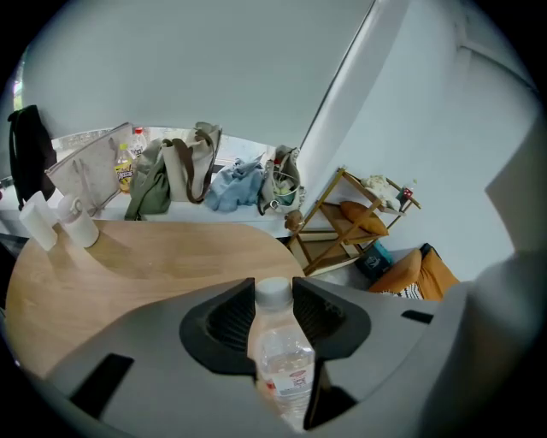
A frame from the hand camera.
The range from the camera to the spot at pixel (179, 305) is 5.0 centimetres.
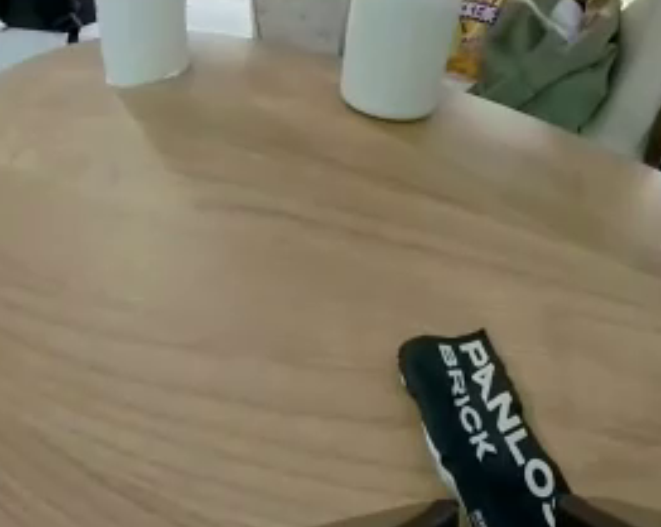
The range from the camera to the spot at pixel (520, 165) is 23.5 centimetres.
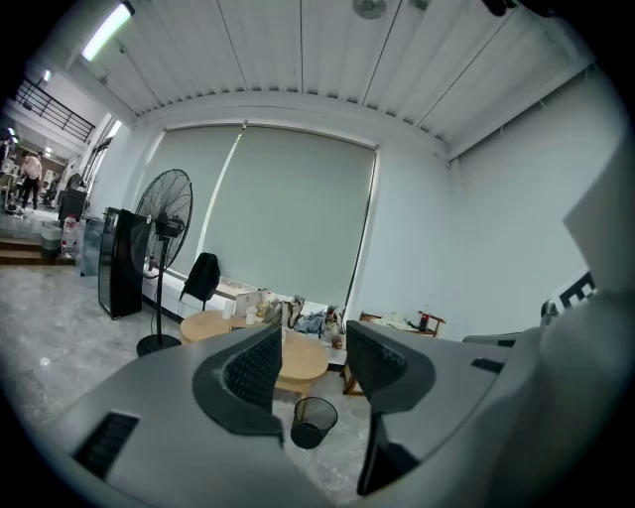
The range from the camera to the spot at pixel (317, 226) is 151.5 centimetres.
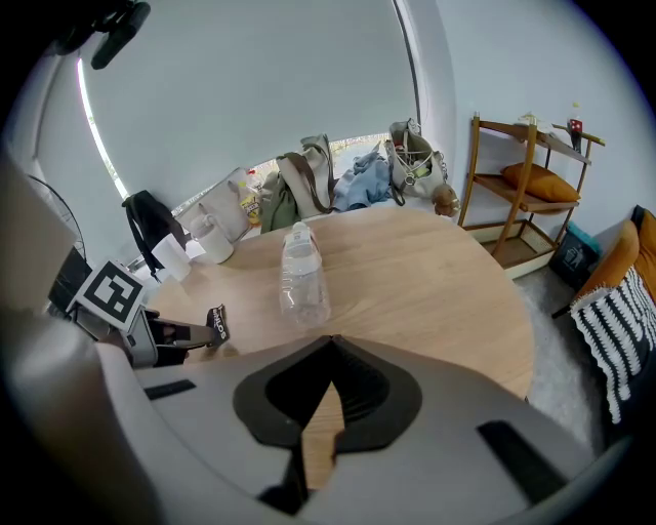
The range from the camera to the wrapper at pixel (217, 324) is 22.8 centimetres.
